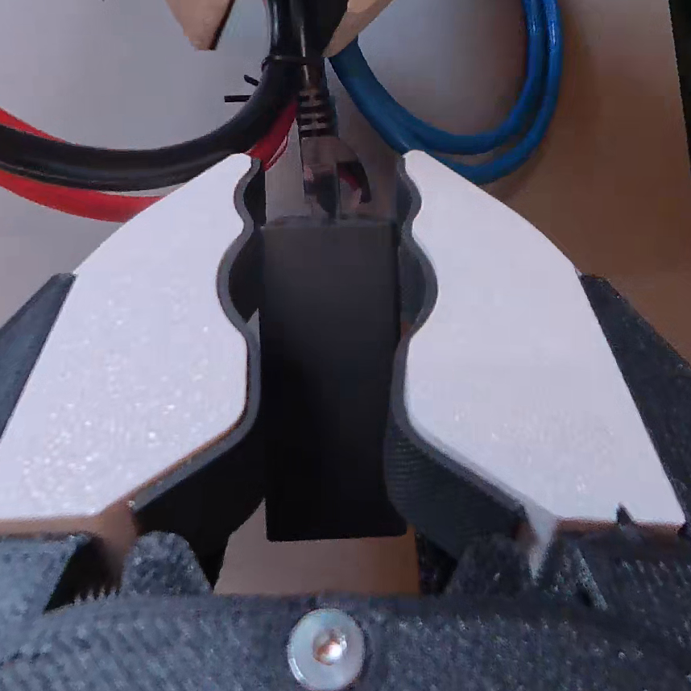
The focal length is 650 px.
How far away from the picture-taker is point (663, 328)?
243 millimetres

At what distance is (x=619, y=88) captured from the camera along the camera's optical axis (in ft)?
0.79

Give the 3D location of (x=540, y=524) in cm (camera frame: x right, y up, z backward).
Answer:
(1.9, -1.6, -6.9)

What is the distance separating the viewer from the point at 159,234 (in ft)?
0.33

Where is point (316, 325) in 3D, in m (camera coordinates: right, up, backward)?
(-0.005, 0.004, -0.109)

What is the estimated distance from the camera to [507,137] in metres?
0.21

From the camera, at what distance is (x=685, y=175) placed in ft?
0.81

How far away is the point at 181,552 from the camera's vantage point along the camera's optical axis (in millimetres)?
64

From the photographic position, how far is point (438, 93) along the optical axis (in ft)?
0.71

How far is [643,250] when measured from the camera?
0.792 ft

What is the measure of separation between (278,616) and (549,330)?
50 mm
